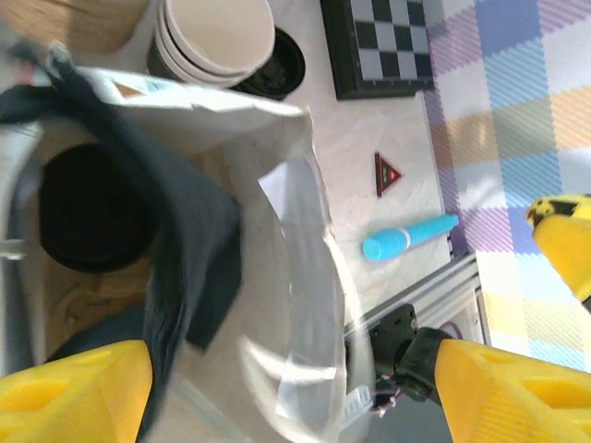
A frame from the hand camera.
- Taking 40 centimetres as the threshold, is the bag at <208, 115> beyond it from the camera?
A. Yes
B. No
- B. No
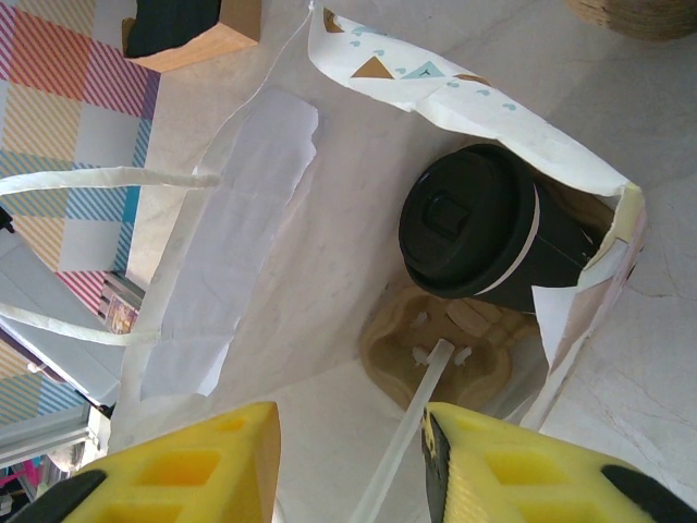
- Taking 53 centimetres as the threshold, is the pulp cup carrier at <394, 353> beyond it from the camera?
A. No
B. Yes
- A. No
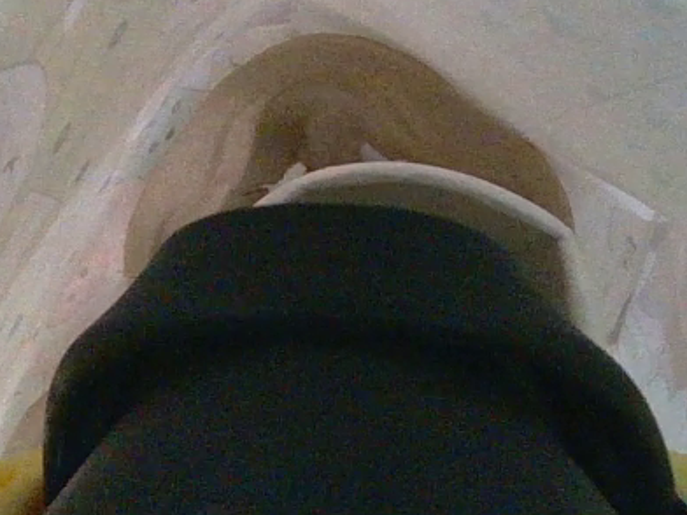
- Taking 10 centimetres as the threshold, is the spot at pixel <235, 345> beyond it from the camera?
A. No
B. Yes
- A. No
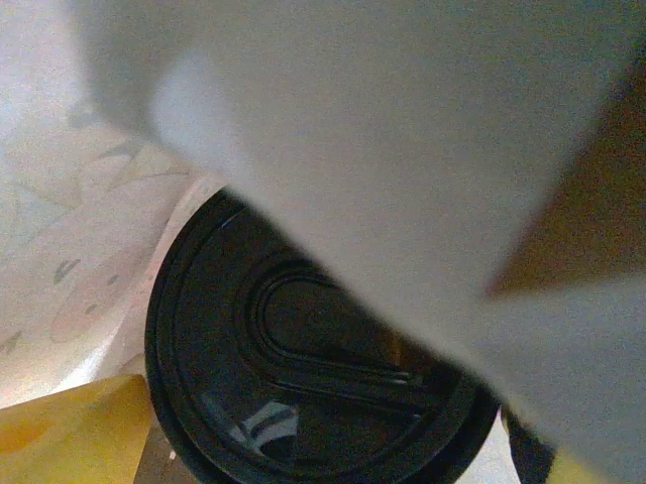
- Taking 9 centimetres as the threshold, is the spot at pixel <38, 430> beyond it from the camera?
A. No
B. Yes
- A. No
